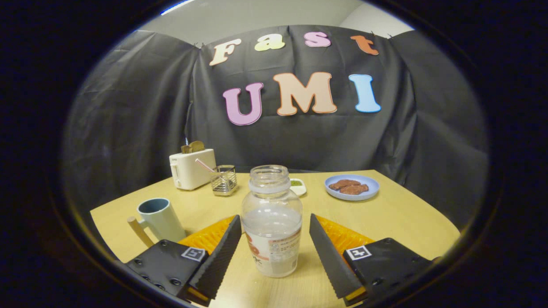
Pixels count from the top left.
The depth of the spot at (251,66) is 81.0 centimetres.
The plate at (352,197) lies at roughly 34.6 centimetres from the camera.
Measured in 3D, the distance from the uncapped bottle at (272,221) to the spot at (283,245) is 3.5 centimetres.
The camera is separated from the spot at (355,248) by 6.2 centimetres.
